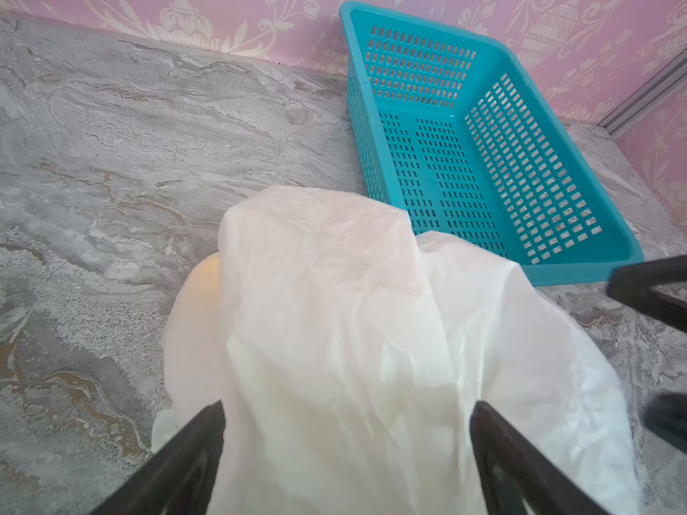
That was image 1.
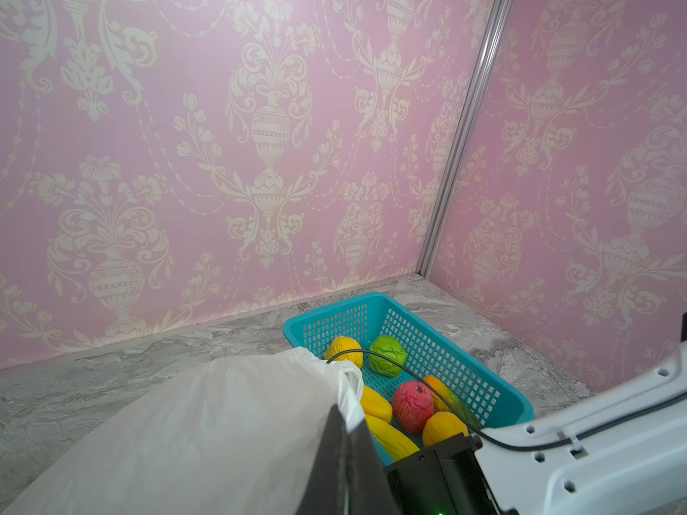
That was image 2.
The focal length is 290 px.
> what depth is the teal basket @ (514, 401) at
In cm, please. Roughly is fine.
45 cm
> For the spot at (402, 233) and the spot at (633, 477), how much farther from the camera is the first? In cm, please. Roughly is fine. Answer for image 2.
78 cm
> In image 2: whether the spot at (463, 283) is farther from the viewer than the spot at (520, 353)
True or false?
true
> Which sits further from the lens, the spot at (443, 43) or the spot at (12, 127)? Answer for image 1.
the spot at (443, 43)
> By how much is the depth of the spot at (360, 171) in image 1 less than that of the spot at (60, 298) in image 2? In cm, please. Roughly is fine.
13 cm
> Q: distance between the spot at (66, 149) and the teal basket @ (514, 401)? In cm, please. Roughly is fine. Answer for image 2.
77 cm
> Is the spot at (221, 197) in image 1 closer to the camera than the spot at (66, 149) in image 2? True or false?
true
